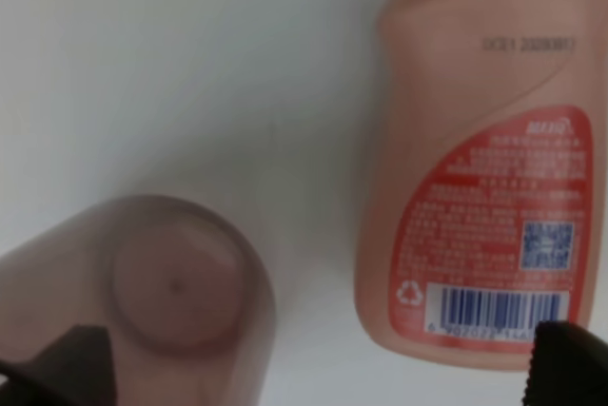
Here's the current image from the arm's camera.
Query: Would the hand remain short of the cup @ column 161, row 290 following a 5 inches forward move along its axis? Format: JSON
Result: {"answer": false}
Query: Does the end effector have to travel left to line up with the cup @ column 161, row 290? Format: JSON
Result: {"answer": true}
